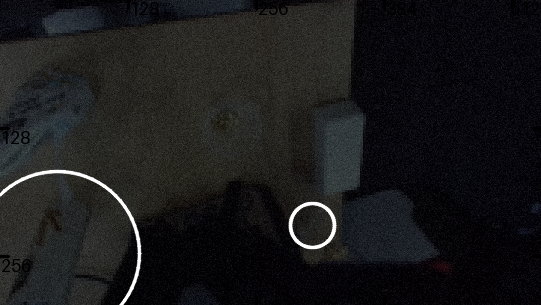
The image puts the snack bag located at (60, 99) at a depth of 384 mm.
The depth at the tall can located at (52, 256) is 435 mm.
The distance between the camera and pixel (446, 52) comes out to 1666 mm.
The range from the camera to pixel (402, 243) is 1603 mm.
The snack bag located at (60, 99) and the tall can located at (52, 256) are 218 mm apart.
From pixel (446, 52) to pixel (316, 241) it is 1410 mm.
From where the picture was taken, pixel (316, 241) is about 793 mm away.
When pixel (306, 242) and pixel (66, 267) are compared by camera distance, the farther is pixel (306, 242).
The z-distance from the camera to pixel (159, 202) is 595 mm.
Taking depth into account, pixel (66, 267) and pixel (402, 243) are 1538 mm apart.
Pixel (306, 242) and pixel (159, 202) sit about 374 mm from each other.
